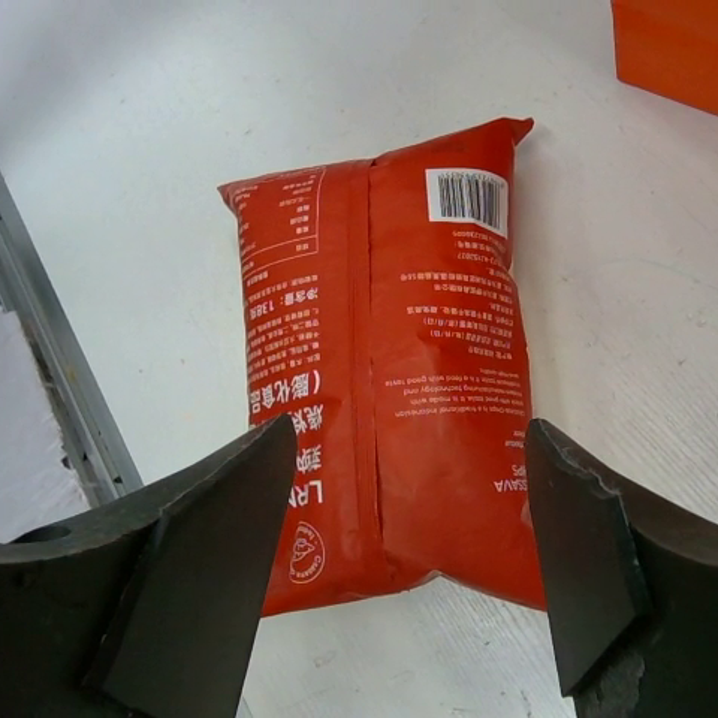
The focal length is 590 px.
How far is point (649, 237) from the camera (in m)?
0.320
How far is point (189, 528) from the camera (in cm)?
8.6
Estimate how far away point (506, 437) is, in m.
0.259
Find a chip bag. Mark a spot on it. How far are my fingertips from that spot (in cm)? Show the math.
Where the fingertips would meet: at (409, 433), depth ≈ 14.9 cm
Chip bag: at (382, 310), depth ≈ 26.3 cm
Ahead = object depth - fingertip depth = 26.3 - 14.9 = 11.4 cm
Right of the fingertips ≈ -1.7 cm
Down from the fingertips ≈ -4.2 cm
Distance = √(ahead² + right² + down²) = √(11.4² + (-1.7)² + (-4.2)²) = 12.3 cm
